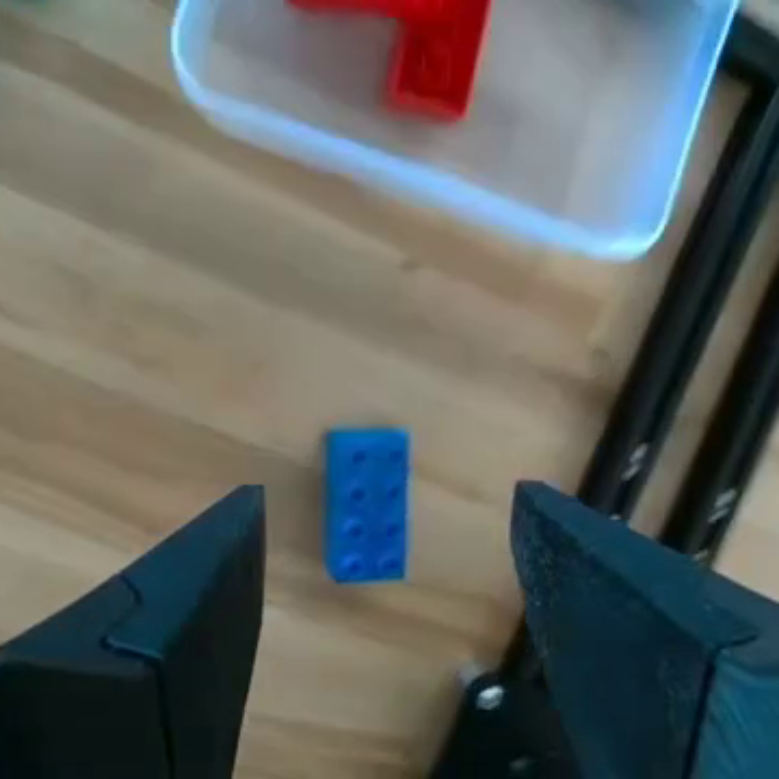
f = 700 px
approach-axis distance from the jaw tips to the blue block: 0.176 m.
